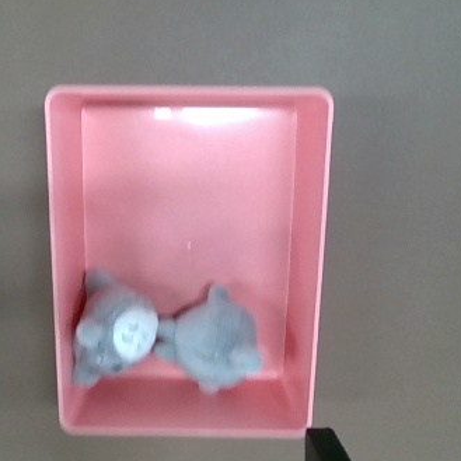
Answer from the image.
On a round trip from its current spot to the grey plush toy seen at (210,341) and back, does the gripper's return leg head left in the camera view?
Yes.
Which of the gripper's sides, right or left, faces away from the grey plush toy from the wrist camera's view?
Left.
